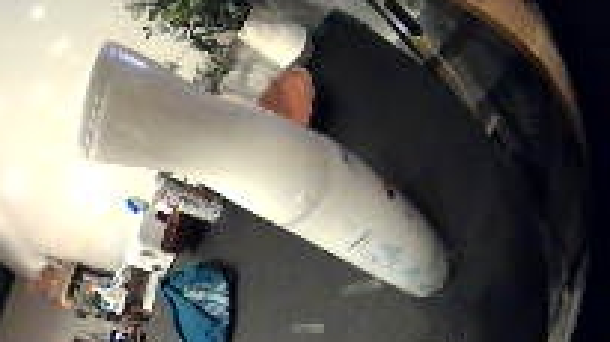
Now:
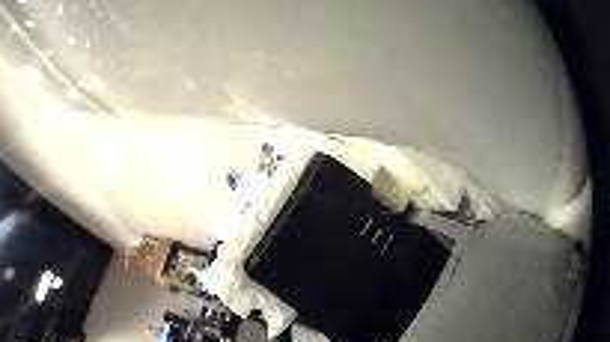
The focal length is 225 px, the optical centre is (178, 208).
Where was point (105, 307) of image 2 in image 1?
[9, 338]
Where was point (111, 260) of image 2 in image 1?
[13, 285]
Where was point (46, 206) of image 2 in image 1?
out of view
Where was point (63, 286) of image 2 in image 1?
out of view
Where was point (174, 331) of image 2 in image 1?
out of view
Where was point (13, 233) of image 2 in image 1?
out of view
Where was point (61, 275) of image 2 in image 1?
out of view
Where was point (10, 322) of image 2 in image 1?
out of view
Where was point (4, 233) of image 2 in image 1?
out of view
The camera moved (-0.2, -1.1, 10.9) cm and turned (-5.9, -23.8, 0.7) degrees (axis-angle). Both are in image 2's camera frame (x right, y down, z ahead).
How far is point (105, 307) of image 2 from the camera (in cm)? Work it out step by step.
Match in image 1: (9, 338)
Lens distortion: too large to triangulate
Estimated depth ≈ 583.8 cm
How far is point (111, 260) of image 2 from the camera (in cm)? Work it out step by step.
Match in image 1: (13, 285)
Lens distortion: too large to triangulate
Estimated depth ≈ 646.1 cm
